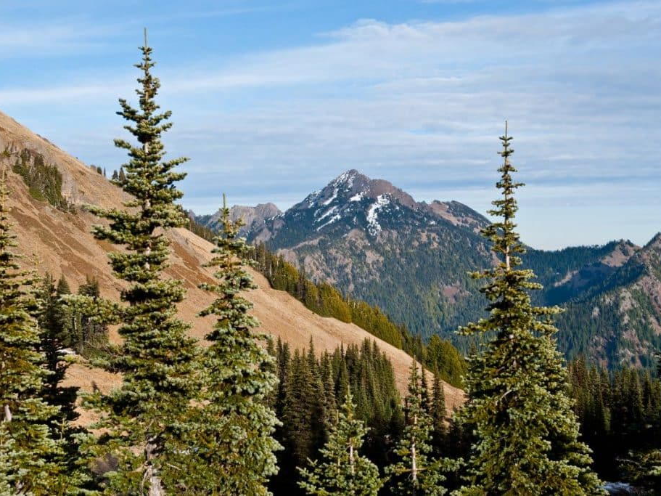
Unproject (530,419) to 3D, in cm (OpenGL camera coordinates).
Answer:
(806, -691, -2326)

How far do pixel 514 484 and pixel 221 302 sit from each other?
13964 mm

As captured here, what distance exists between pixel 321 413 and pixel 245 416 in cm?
4646

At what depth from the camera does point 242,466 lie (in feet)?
78.7

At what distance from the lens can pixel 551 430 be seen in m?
26.5

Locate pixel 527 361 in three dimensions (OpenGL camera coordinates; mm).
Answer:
(8203, -4722, -24036)

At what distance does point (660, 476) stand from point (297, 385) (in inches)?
1488

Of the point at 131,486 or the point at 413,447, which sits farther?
the point at 413,447

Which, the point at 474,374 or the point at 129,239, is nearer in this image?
the point at 129,239

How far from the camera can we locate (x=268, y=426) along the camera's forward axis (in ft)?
80.1

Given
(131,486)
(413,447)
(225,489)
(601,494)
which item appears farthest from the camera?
(413,447)

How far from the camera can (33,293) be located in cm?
2892

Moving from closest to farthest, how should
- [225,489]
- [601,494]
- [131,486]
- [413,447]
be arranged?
[131,486] → [225,489] → [601,494] → [413,447]

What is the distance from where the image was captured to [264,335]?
24.2 meters

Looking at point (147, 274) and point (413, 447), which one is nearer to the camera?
point (147, 274)

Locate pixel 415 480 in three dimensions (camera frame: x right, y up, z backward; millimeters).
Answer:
(5418, -14800, -36928)

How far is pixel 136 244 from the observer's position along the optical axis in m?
21.1

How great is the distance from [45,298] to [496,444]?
5546cm

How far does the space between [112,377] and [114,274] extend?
63653mm

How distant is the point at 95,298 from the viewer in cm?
2111

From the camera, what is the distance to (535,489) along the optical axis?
23.1 m

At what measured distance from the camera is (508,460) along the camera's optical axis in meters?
23.8

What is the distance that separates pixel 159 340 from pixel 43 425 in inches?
420
